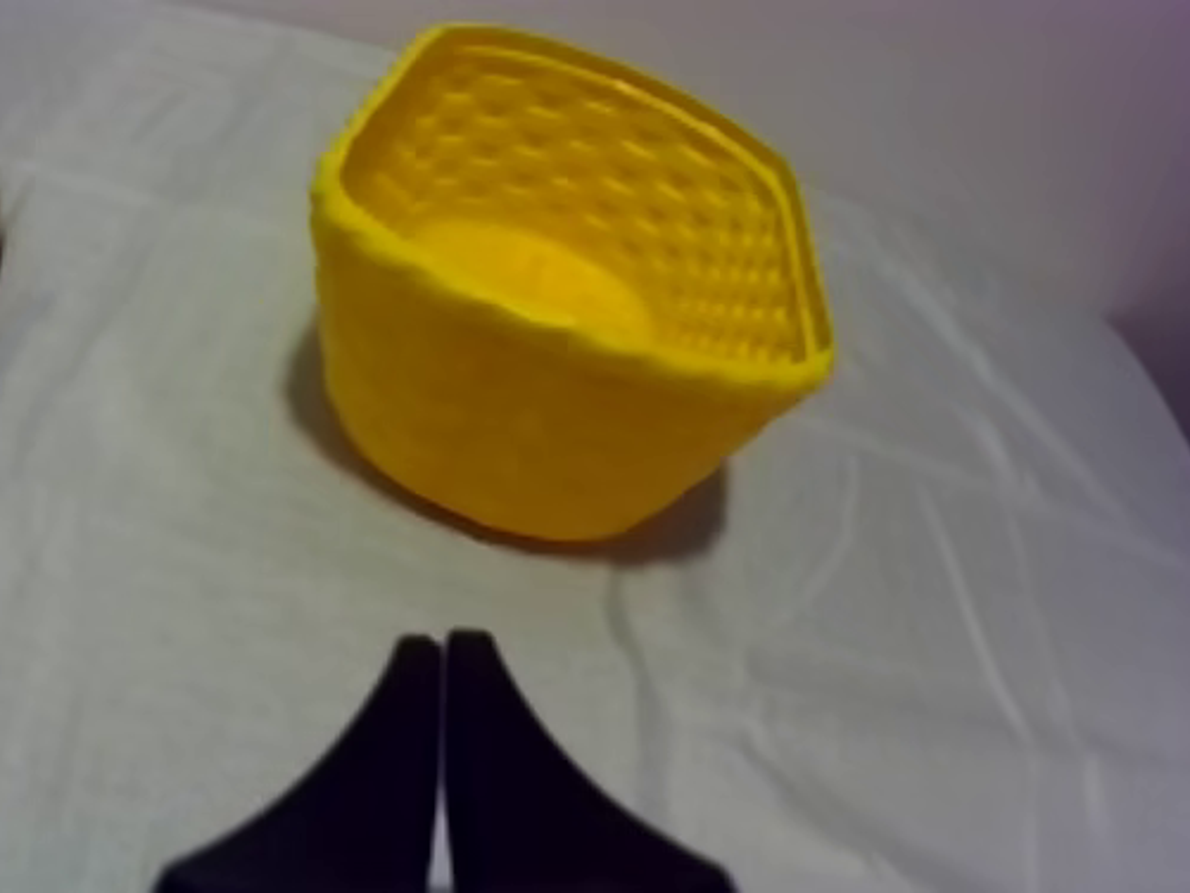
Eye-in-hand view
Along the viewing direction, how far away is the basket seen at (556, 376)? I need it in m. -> The camera's distance to the basket seen at (556, 376) comes out to 0.265m.
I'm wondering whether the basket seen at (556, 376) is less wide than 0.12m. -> No.
